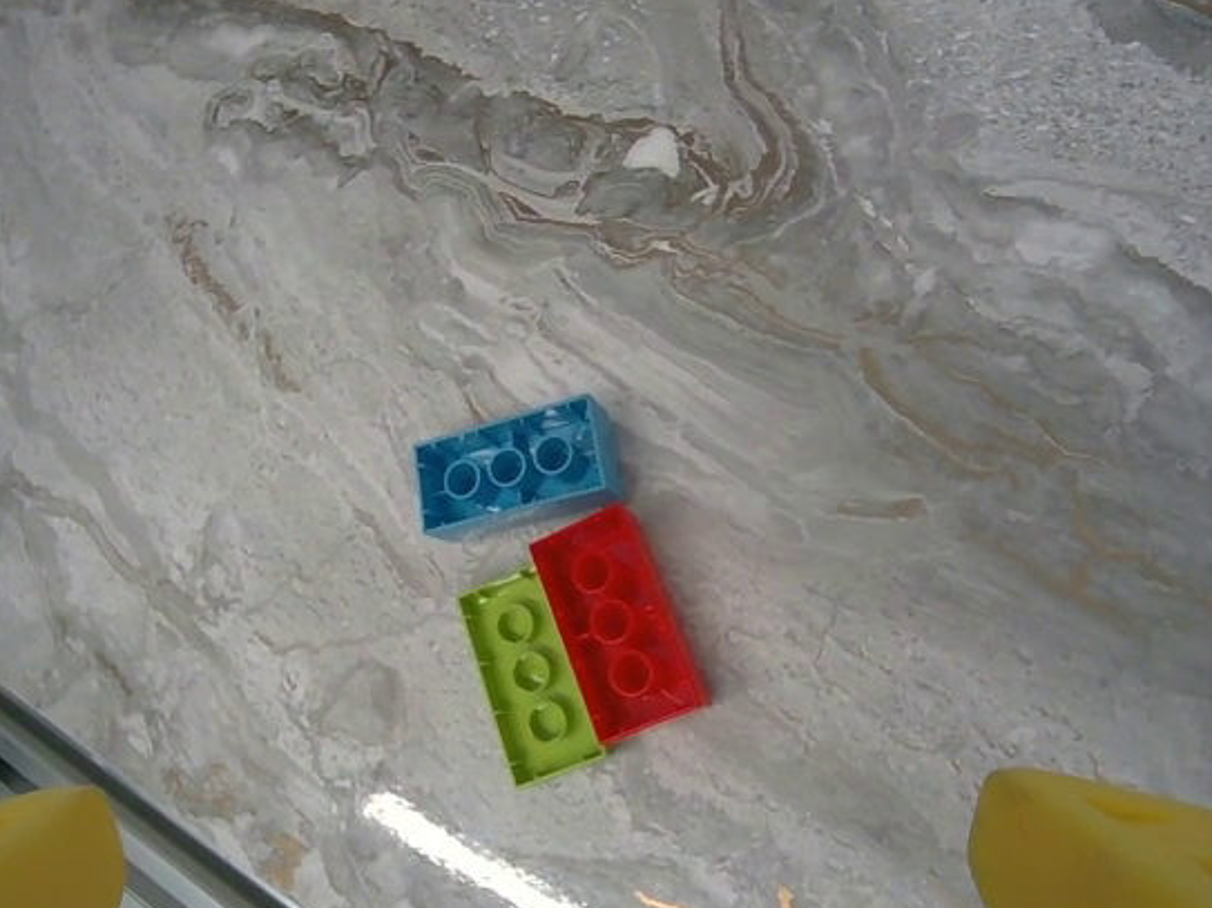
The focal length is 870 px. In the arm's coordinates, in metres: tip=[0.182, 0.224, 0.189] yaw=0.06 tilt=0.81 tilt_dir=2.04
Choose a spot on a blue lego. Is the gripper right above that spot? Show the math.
Blue lego: at (541, 462)
Where the gripper would land: (784, 770)
Gap right in the picture ≈ -0.062 m
Gap up in the picture ≈ 0.094 m
Picture right, in the arm's axes = (cos(yaw), sin(yaw)) = (cos(0.06), sin(0.06)) = (0.998, 0.060)
Picture up, in the arm's axes = (-sin(yaw), cos(yaw)) = (-0.060, 0.998)
Move = gap right × picture right + gap up × picture up = -0.062 × (0.998, 0.060) + 0.094 × (-0.060, 0.998) = (-0.068, 0.090) m
Goal = tip + move = (0.182, 0.224) + (-0.068, 0.090) = (0.114, 0.314) m
Distance to move = √((-0.068)² + 0.090²) = 0.113 m
Lined up (within 0.02 m)? 0.113 ≥ 0.02, so no
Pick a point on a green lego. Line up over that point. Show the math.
Green lego: at (536, 701)
Where the gripper would land: (784, 770)
Gap right in the picture ≈ -0.070 m
Gap up in the picture ≈ 0.021 m
Picture right, in the arm's axes = (cos(yaw), sin(yaw)) = (cos(0.06), sin(0.06)) = (0.998, 0.060)
Picture up, in the arm's axes = (-sin(yaw), cos(yaw)) = (-0.060, 0.998)
Move = gap right × picture right + gap up × picture up = -0.070 × (0.998, 0.060) + 0.021 × (-0.060, 0.998) = (-0.071, 0.017) m
Goal = tip + move = (0.182, 0.224) + (-0.071, 0.017) = (0.111, 0.241) m
Distance to move = √((-0.071)² + 0.017²) = 0.073 m
Lined up already (within 0.02 m)? 0.073 ≥ 0.02, so no
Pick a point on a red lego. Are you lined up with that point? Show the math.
Red lego: at (635, 670)
Where the gripper would land: (784, 770)
Gap right in the picture ≈ -0.037 m
Gap up in the picture ≈ 0.028 m
Picture right, in the arm's axes = (cos(yaw), sin(yaw)) = (cos(0.06), sin(0.06)) = (0.998, 0.060)
Picture up, in the arm's axes = (-sin(yaw), cos(yaw)) = (-0.060, 0.998)
Move = gap right × picture right + gap up × picture up = -0.037 × (0.998, 0.060) + 0.028 × (-0.060, 0.998) = (-0.039, 0.026) m
Goal = tip + move = (0.182, 0.224) + (-0.039, 0.026) = (0.143, 0.250) m
Distance to move = √((-0.039)² + 0.026²) = 0.047 m
Lined up (within 0.02 m)? 0.047 ≥ 0.02, so no
